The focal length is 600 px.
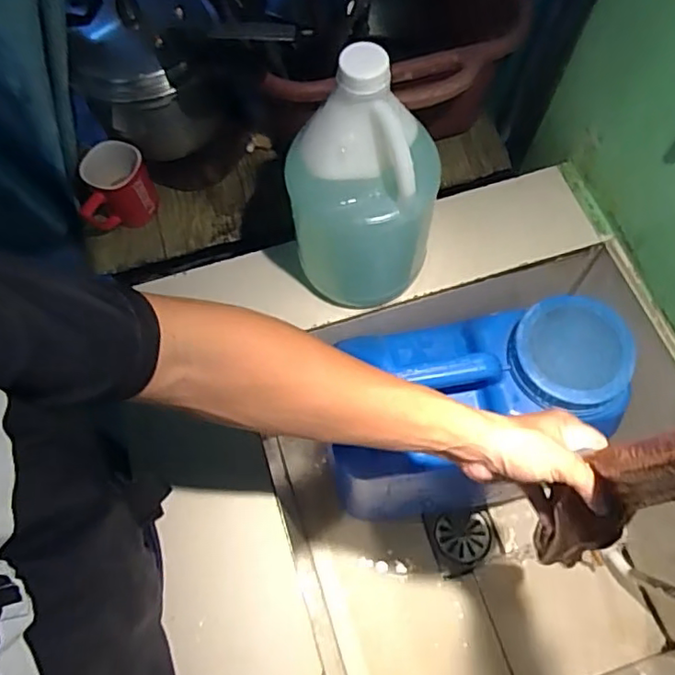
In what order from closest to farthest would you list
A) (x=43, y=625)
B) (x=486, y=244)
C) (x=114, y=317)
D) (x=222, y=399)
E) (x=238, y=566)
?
(x=43, y=625) < (x=114, y=317) < (x=222, y=399) < (x=238, y=566) < (x=486, y=244)

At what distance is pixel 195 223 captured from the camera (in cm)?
83.7

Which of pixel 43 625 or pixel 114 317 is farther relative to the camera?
pixel 114 317

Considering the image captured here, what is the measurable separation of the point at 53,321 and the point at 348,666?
2.446 feet

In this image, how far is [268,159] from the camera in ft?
2.99

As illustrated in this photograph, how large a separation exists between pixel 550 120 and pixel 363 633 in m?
0.76

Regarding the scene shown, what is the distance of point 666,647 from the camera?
87.2cm

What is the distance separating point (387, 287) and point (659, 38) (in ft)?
1.19

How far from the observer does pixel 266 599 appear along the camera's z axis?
60.2cm

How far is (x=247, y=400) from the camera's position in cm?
40.8

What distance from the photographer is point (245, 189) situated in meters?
0.88

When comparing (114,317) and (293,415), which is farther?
(293,415)

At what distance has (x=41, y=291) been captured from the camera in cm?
31.9

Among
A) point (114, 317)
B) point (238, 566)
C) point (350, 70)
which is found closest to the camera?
point (114, 317)

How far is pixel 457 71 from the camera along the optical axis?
68.6 cm

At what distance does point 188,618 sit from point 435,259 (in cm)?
47.3

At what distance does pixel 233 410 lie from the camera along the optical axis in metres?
0.41

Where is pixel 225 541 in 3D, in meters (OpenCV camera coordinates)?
(-0.116, 0.211, 0.622)

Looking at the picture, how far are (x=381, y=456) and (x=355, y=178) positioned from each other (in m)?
0.29

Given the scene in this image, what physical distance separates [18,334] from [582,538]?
0.44m

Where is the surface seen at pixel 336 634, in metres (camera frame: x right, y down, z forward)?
(-0.002, 0.436, 0.880)

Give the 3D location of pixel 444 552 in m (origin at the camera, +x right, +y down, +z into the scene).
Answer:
(0.171, 0.343, 0.957)

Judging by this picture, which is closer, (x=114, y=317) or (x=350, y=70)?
(x=114, y=317)
